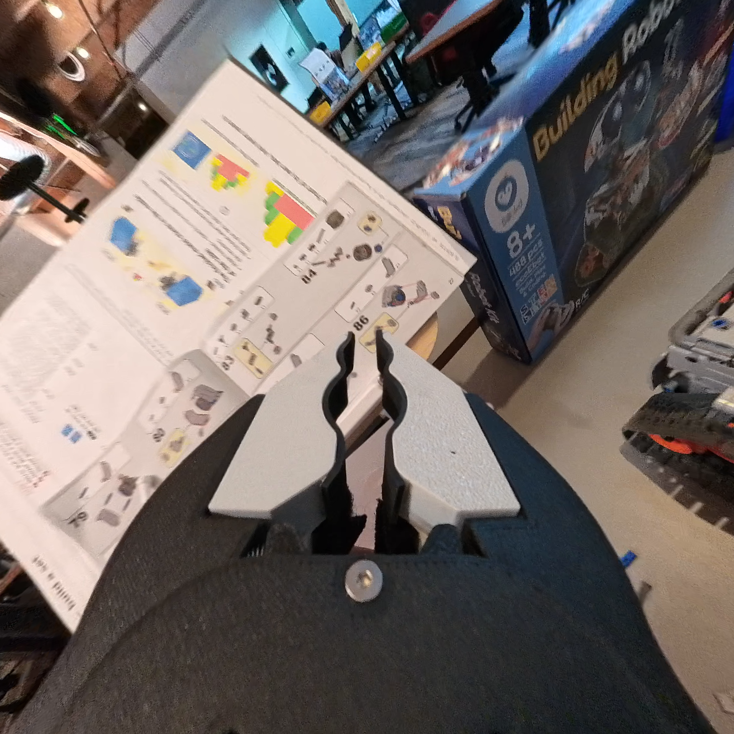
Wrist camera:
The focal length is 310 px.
Tell me how far into the scene the spot at pixel (141,491) sits, measured from the camera. -> 25 cm from the camera.
What depth would a depth sensor at the camera report for the spot at pixel (418,20)? -> Estimated at 218 cm.
Tell me the distance from the viewpoint to the spot at pixel (465,106). -> The spot at pixel (465,106) sits about 271 cm away.
Is the spot at pixel (326,450) less than 3.1 cm away from where the picture was taken? -> No
What's the camera depth reading for the spot at pixel (20,671)? -> 182 cm.
Of the spot at pixel (584,449) and the spot at pixel (42,642), which one is farther from the camera? -> Looks like the spot at pixel (42,642).
If I drew a straight line from the spot at pixel (20,671) to the spot at pixel (42,642), how long would it be? -> My estimate is 14 cm.
